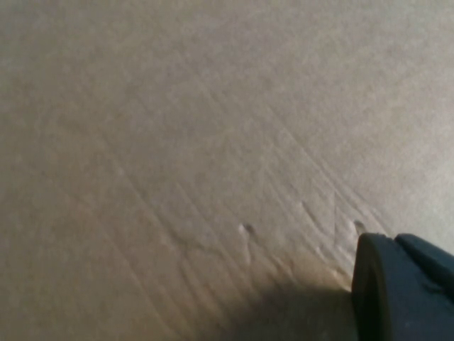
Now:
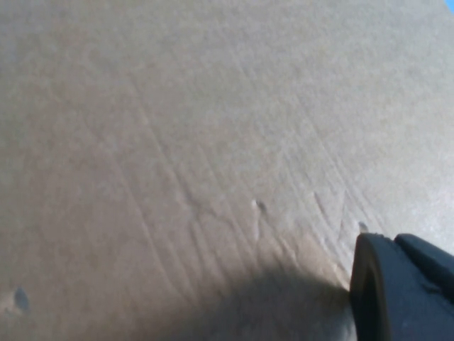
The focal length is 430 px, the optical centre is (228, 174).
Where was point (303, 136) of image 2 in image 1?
[283, 146]
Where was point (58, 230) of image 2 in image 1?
[51, 299]
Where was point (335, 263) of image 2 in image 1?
[335, 269]
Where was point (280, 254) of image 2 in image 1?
[275, 273]
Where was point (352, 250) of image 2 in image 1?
[351, 252]
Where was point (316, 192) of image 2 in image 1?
[304, 202]
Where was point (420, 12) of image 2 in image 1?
out of view
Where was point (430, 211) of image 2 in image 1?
[430, 192]
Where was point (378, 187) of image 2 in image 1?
[370, 181]
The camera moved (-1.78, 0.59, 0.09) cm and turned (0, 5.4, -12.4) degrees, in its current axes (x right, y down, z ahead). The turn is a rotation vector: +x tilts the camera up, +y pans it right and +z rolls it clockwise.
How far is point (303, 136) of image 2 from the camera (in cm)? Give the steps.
Match in image 1: (283, 146)
Lens distortion: small
With the camera's turn undone = (283, 146) rotated by (0, -5.4, 12.4) degrees = (247, 154)
Parallax in x = 247 − 303 = -56 px
Pixels from centre = 247 − 228 = 19 px
Depth = (focal length × move right − pixels from centre × move ahead) ÷ parallax = (430 × (-1.78) − 19 × 0.09) ÷ (-56) = (-765.4 − 1.71) ÷ (-56) = -767.11 ÷ (-56) = 13.7 cm
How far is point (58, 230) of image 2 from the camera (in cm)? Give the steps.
Match in image 1: (51, 299)
Lens distortion: small
With the camera's turn undone = (51, 299) rotated by (0, -5.4, 12.4) degrees = (-23, 258)
Parallax in x = -23 − 58 = -81 px
Pixels from centre = -23 − 228 = -251 px
Depth = (focal length × move right − pixels from centre × move ahead) ÷ parallax = (430 × (-1.78) − (-251) × 0.09) ÷ (-81) = (-765.4 − (-22.59)) ÷ (-81) = -742.81 ÷ (-81) = 9.2 cm
